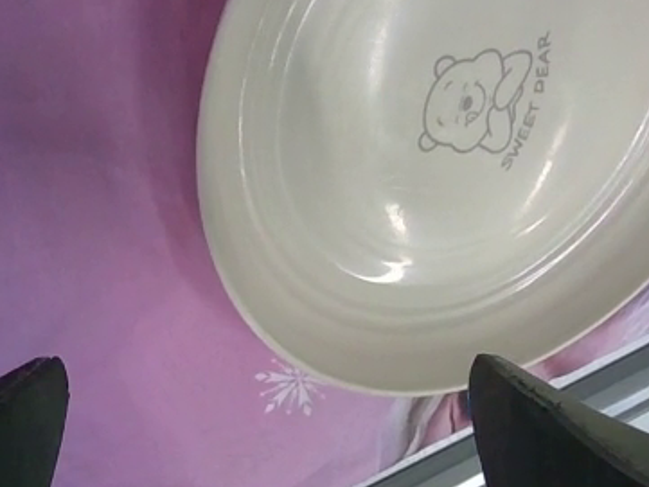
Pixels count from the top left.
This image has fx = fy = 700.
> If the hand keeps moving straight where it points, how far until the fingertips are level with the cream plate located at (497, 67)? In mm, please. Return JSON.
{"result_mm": 110}
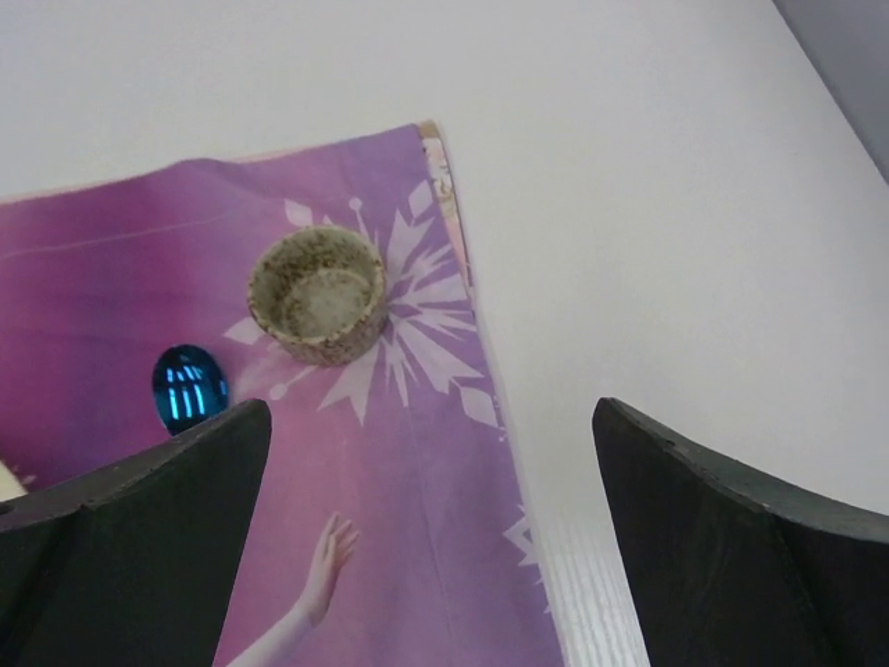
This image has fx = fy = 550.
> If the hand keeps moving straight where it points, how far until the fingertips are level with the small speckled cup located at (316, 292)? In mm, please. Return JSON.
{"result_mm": 140}
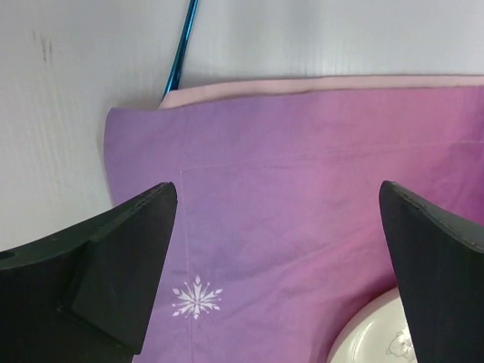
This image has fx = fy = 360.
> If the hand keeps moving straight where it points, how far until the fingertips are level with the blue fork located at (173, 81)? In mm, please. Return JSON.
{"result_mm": 100}
